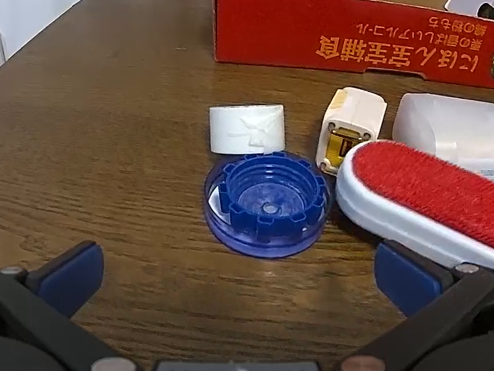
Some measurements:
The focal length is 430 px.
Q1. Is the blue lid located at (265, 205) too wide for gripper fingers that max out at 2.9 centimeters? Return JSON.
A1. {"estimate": true}

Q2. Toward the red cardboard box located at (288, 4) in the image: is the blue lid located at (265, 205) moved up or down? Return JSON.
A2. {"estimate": "up"}

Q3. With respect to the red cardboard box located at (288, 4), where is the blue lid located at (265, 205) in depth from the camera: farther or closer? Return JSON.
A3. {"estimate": "closer"}

